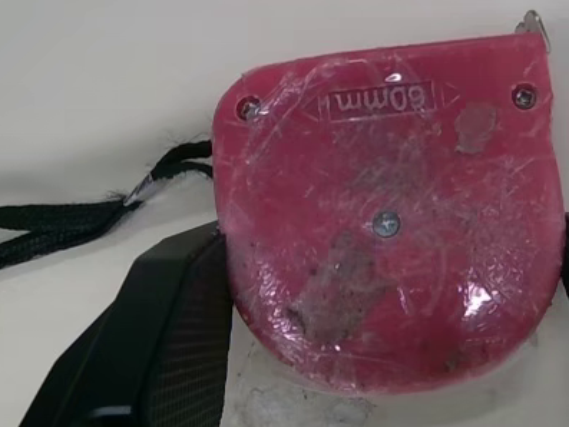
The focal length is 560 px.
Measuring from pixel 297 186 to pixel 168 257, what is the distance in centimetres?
2.3

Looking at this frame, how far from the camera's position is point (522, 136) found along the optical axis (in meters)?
0.09

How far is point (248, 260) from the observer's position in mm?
92

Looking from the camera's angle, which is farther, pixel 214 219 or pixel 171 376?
pixel 214 219

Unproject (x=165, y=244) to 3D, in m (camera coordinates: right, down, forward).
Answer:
(-0.019, 0.005, 0.091)

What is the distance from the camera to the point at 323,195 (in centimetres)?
9.0

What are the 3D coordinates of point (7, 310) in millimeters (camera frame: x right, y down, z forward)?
(-54, 19, 116)

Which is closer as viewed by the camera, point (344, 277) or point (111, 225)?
point (344, 277)

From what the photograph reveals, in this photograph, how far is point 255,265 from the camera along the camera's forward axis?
91 millimetres

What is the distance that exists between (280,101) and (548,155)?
0.04 m

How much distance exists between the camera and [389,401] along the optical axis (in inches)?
4.01

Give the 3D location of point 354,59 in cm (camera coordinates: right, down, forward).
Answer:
(1.2, -2.5, 9.1)

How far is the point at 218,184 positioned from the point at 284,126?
1.5 centimetres

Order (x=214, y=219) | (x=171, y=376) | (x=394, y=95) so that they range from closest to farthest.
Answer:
(x=171, y=376)
(x=394, y=95)
(x=214, y=219)

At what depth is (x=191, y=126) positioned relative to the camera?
0.11 metres

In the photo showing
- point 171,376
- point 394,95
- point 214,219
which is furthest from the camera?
point 214,219

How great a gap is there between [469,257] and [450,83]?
0.03 m

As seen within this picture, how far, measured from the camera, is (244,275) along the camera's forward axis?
0.09 metres

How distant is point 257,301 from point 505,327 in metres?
0.04

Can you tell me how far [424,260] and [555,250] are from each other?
21 millimetres

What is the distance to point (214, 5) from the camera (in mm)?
116

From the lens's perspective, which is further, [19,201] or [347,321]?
[19,201]

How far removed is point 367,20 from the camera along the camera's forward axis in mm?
111
